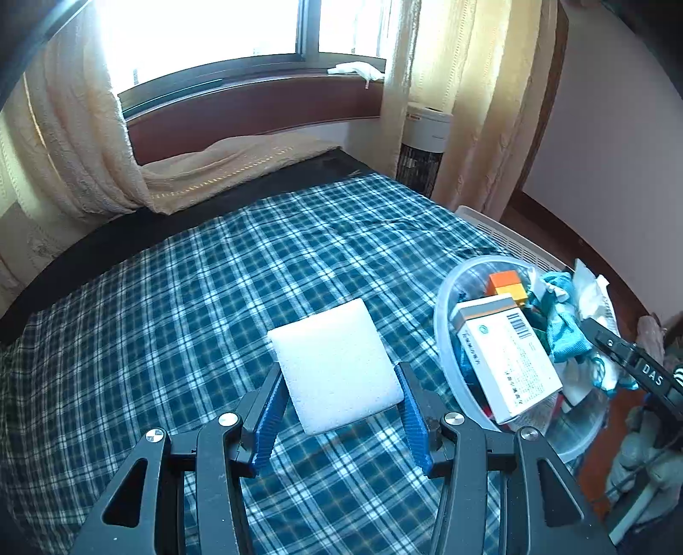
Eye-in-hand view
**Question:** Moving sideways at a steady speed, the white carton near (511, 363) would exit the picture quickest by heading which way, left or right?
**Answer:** right

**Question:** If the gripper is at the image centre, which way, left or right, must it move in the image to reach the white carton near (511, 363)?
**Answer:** right

